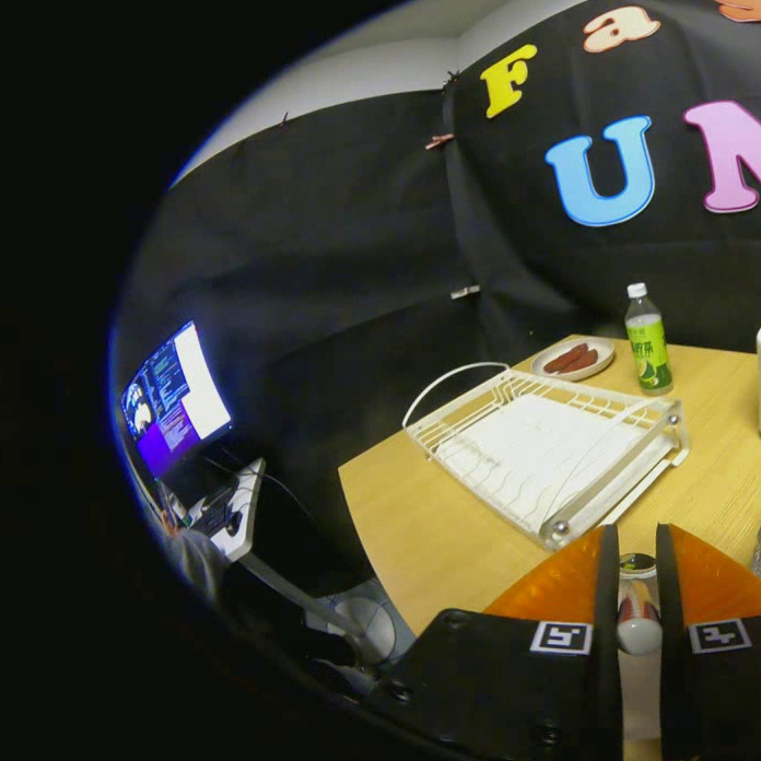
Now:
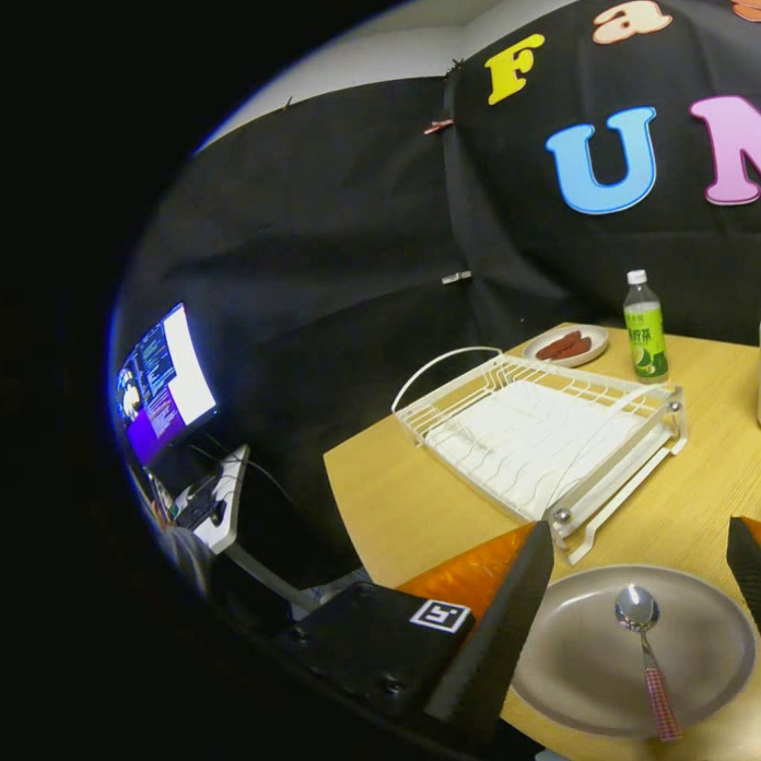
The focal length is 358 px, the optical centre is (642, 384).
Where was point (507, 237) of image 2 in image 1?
[513, 251]
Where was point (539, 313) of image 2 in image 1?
[548, 326]
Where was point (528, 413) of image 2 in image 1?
[534, 427]
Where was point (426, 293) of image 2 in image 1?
[435, 308]
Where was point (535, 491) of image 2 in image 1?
[537, 503]
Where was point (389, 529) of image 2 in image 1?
[400, 540]
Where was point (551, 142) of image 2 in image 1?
[550, 155]
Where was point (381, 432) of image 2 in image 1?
[392, 447]
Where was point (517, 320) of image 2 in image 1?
[526, 334]
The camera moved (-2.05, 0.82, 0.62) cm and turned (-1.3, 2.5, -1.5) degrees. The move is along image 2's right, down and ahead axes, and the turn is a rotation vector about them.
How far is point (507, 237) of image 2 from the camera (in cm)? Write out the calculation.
Same point in image 1: (513, 251)
Lens distortion: too large to triangulate
Depth ≈ 96.8 cm
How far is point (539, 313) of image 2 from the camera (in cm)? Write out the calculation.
Same point in image 1: (548, 326)
Lens distortion: too large to triangulate
Depth ≈ 108.6 cm
